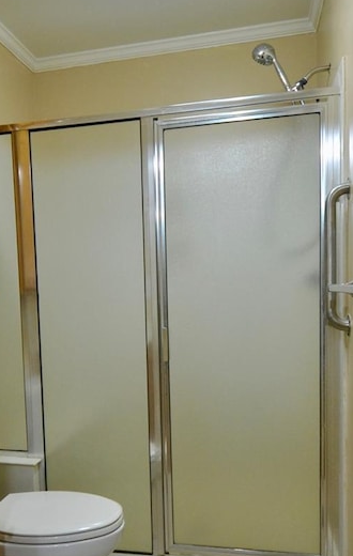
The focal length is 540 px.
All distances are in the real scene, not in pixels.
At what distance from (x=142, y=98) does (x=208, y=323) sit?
1.47 metres

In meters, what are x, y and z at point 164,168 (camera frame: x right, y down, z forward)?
(-0.06, -0.43, 2.23)

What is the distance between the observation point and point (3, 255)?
2339mm

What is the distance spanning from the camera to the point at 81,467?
7.34ft

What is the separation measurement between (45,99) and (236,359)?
1.94 m

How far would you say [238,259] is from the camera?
2181 mm

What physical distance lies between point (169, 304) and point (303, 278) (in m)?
0.53

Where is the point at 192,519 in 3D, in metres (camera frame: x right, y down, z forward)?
(0.07, 1.01, 2.16)

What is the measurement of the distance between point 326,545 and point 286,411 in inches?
21.6

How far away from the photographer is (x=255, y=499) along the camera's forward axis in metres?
2.14

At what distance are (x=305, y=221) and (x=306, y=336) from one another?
44 centimetres

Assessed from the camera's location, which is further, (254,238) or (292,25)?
(292,25)

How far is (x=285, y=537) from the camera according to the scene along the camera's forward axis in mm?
2101

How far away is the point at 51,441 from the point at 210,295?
3.07 feet

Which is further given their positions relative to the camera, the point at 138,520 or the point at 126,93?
the point at 126,93

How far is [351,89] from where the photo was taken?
6.11ft

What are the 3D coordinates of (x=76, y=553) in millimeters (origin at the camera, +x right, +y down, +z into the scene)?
(-314, 871, 1578)

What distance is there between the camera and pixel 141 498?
2196mm

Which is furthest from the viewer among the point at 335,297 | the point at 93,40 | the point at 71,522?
the point at 93,40

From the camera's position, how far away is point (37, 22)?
274 cm

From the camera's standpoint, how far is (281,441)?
213 centimetres

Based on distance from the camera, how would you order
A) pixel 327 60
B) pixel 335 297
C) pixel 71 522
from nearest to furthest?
pixel 71 522, pixel 335 297, pixel 327 60

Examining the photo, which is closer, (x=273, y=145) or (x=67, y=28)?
(x=273, y=145)
